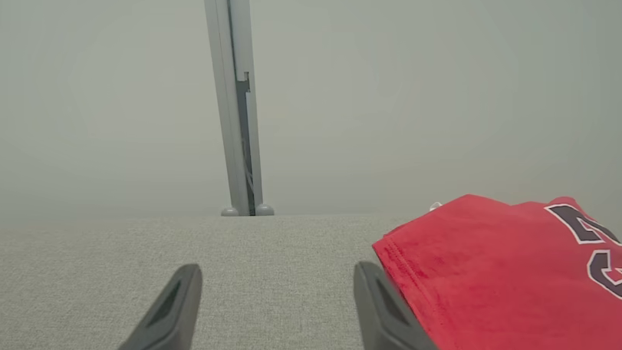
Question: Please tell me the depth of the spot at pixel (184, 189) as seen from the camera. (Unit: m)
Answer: 0.791 m

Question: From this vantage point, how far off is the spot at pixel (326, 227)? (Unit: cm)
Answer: 46.5 cm

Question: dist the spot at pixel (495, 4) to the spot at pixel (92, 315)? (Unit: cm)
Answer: 73.8 cm

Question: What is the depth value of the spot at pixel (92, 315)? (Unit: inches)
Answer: 11.7 in

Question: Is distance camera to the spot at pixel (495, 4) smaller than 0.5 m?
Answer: No

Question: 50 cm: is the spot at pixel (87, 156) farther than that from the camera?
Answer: Yes

